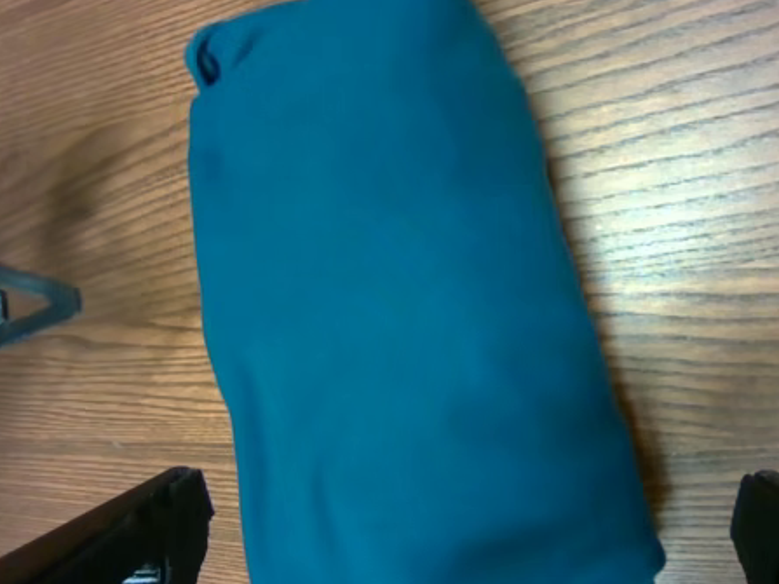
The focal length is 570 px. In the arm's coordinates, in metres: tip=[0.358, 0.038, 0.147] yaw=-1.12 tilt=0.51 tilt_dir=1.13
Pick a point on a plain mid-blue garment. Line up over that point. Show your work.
Plain mid-blue garment: pixel (443, 487)
Where the gripper would land: (577, 377)
Offset right in the image ≈ -0.043 m
Offset up in the image ≈ -0.039 m
Image right, in the arm's axes = (cos(yaw), sin(yaw)) = (cos(-1.12), sin(-1.12)) = (0.436, -0.900)
Image up, in the arm's axes = (-sin(yaw), cos(yaw)) = (0.900, 0.436)
Move = offset right × image right + offset up × image up = -0.043 × (0.436, -0.900) + (-0.039) × (0.900, 0.436) = (-0.054, 0.022) m
New position = tip + move = (0.358, 0.038) + (-0.054, 0.022) = (0.304, 0.060) m
Length of the move = √((-0.054)² + 0.022²) = 0.058 m
Already lined up (within 0.02 m)? 0.058 ≥ 0.02, so no
